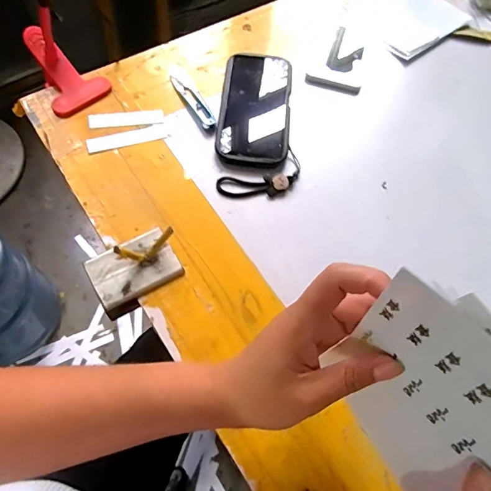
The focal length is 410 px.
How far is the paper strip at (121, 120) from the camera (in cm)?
47.7
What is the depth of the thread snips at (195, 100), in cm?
49.7
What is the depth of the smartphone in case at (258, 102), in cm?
49.0
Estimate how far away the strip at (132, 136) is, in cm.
46.3
